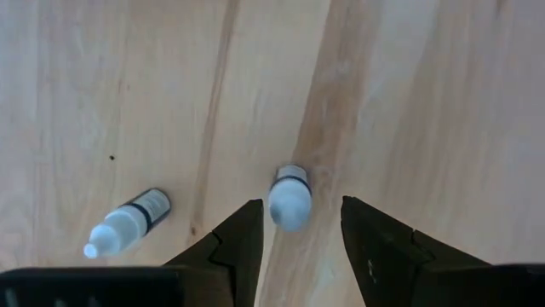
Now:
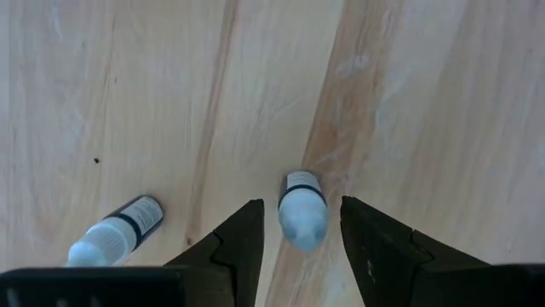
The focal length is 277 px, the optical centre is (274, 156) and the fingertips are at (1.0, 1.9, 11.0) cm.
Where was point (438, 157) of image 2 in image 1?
[414, 152]
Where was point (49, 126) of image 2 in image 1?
[71, 129]
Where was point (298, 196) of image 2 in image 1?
[286, 185]
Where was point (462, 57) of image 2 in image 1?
[434, 61]
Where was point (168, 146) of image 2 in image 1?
[174, 144]
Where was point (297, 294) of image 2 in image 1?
[291, 279]
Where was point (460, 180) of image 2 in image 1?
[435, 173]
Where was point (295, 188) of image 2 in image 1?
[284, 178]
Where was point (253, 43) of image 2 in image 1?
[247, 54]
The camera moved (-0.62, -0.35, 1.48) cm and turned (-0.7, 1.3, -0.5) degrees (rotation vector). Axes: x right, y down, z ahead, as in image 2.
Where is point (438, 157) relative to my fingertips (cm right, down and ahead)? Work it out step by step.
In image 1: (414, 152)
Lens distortion: small
With the camera's turn undone = (414, 152) rotated by (0.7, -1.3, 0.5) degrees = (406, 150)
Shift in x = 406 - 438 = -32 px
Pixels from centre = 406 - 274 = 132 px
Depth = (focal length × move right - pixels from centre × move ahead) / shift = (277 × (-0.62) - 132 × 1.48) / (-32) = (-171.74 - 195.36) / (-32) = -367.1 / (-32) = 11.5 cm
Right of the camera = (x - centre x) × depth / focal length = (438 - 274) × 11.5 / 277 = 6.8 cm
Down from the camera = (y - centre y) × depth / focal length = (157 - 156) × 11.5 / 277 = 0.0 cm
From the fingertips = (right, down, depth) - fingertips = (6.8, 0.0, 11.5) - (1.0, 1.9, 11.0) = (5.8, -1.9, 0.5) cm
Is that point where the fingertips would close? no
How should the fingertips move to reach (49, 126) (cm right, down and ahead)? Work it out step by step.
In image 1: (71, 129)
Lens distortion: small
With the camera's turn undone = (71, 129) rotated by (0.7, -1.3, 0.5) degrees = (61, 123)
Shift in x = 61 - 49 = 12 px
Pixels from centre = 61 - 274 = -213 px
Depth = (focal length × move right - pixels from centre × move ahead) / shift = (277 × (-0.62) - (-213) × 1.48) / 12 = (-171.74 - (-315.24)) / 12 = 143.5 / 12 = 12.0 cm
Right of the camera = (x - centre x) × depth / focal length = (49 - 274) × 12.0 / 277 = -9.7 cm
Down from the camera = (y - centre y) × depth / focal length = (126 - 156) × 12.0 / 277 = -1.3 cm
From the fingertips = (right, down, depth) - fingertips = (-9.7, -1.3, 12.0) - (1.0, 1.9, 11.0) = (-10.7, -3.2, 1.0) cm
Is that point where the fingertips would close? no
